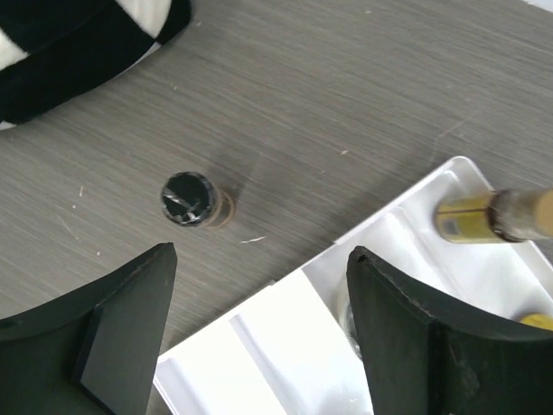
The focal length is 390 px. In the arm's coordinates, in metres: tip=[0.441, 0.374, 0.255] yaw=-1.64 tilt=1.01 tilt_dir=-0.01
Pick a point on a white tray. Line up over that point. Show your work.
White tray: at (231, 363)
Where the gripper would land: (284, 253)
Offset right in the image ~ -0.052 m
Offset up in the image ~ -0.104 m
Image right, in the arm's axes = (cos(yaw), sin(yaw)) = (cos(-1.64), sin(-1.64)) = (-0.069, -0.998)
Image up, in the arm's axes = (-sin(yaw), cos(yaw)) = (0.998, -0.069)
Move = offset right * image right + offset up * image up = -0.052 * (-0.069, -0.998) + (-0.104) * (0.998, -0.069) = (-0.100, 0.059) m
Target = tip + move = (0.441, 0.374) + (-0.100, 0.059) = (0.341, 0.433) m
Length of the move = sqrt((-0.100)**2 + 0.059**2) = 0.116 m
Lined up already (within 0.02 m)? 0.116 >= 0.02, so no
